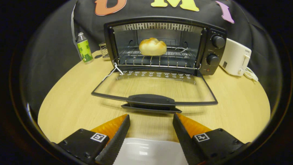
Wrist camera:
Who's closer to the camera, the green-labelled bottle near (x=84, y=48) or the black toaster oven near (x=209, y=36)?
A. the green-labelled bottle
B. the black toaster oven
B
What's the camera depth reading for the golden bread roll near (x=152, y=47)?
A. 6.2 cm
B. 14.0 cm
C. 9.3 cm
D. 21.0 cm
D
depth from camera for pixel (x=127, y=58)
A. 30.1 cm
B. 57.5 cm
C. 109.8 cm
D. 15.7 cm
A
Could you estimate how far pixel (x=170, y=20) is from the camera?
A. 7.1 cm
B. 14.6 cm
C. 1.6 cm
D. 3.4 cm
B
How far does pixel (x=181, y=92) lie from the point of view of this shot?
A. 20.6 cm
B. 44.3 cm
A
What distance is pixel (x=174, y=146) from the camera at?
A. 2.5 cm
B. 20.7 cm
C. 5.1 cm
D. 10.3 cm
D
